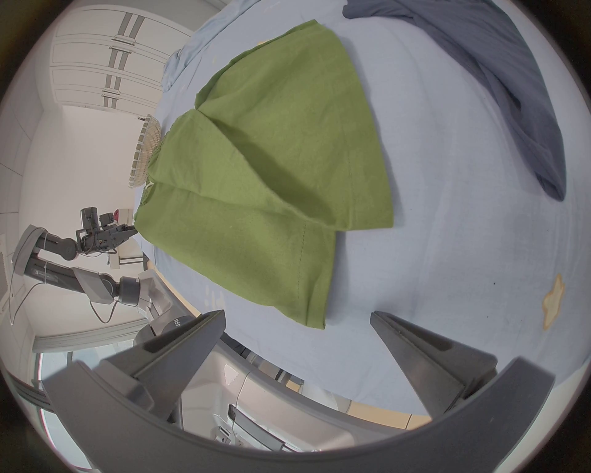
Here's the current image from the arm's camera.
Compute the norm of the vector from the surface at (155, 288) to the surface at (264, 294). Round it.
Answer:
around 17 in
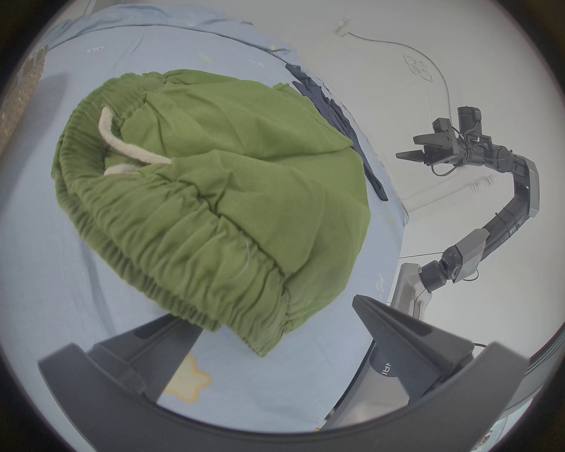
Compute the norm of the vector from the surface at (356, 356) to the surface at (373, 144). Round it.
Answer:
around 38 in
